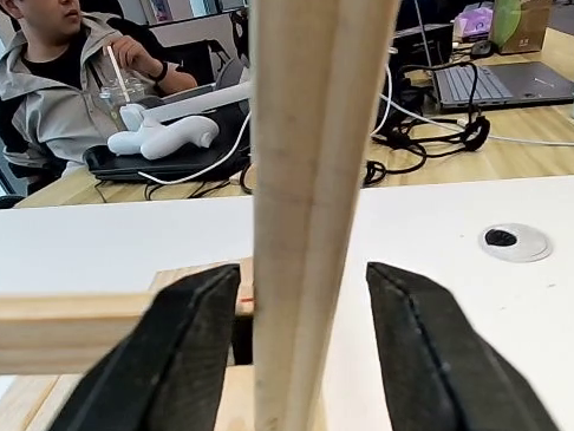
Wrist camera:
Prompt: Point <169, 108> or point <233, 216>, farther from camera? Reply in plain English.
Response: Of the pair point <169, 108> and point <233, 216>, the one farther out is point <169, 108>.

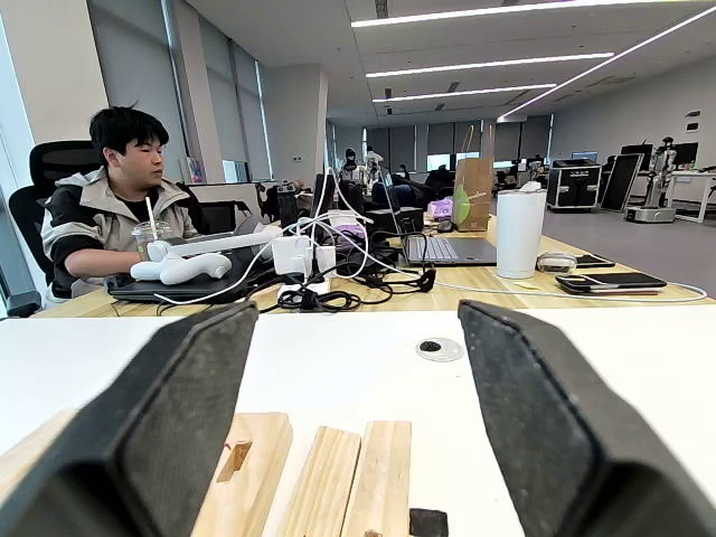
Prompt: Point <352, 497> or point <339, 350>, farther from camera? Reply in plain English.
Response: Of the pair point <352, 497> and point <339, 350>, the one farther out is point <339, 350>.

